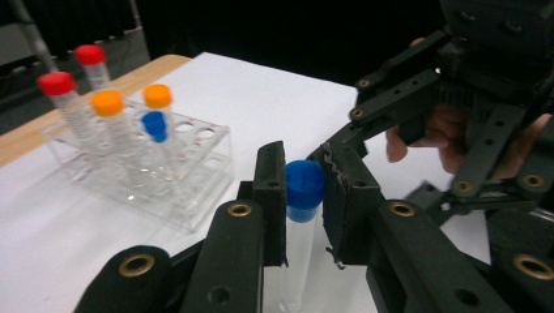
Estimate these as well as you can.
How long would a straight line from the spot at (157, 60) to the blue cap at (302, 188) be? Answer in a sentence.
The actual distance between the spot at (157, 60) and the blue cap at (302, 188) is close to 0.60 meters.
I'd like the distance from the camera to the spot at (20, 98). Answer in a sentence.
The picture puts the spot at (20, 98) at a depth of 1.53 meters.
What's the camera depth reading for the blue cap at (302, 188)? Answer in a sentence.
Measured from the camera, the blue cap at (302, 188) is 0.09 meters away.
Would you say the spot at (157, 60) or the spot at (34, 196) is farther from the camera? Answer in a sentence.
Between the spot at (157, 60) and the spot at (34, 196), the more distant from the lens is the spot at (157, 60).
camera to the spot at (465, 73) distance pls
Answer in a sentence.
From the lens, the spot at (465, 73) is about 0.14 meters away.
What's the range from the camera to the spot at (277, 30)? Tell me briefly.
The depth of the spot at (277, 30) is 0.98 meters.
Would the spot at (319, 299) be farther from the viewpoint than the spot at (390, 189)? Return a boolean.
False
